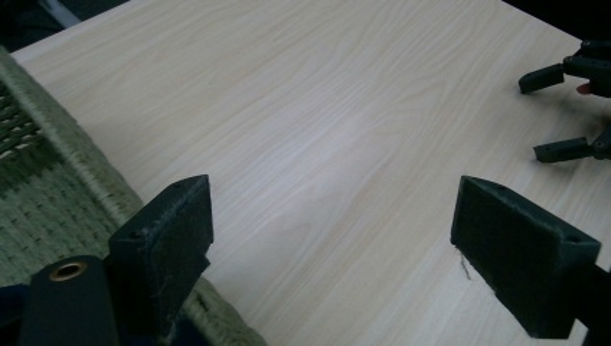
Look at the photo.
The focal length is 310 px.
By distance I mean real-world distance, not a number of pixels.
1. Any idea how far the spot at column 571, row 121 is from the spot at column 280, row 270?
Between the spot at column 571, row 121 and the spot at column 280, row 270, the distance is 367 millimeters.
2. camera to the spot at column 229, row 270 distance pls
The spot at column 229, row 270 lies at roughly 249 millimeters from the camera.
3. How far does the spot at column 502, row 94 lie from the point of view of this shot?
From the viewpoint of this photo, the spot at column 502, row 94 is 369 millimeters away.
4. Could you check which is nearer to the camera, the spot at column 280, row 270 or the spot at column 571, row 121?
Checking the spot at column 280, row 270 against the spot at column 571, row 121, the one with less depth is the spot at column 280, row 270.
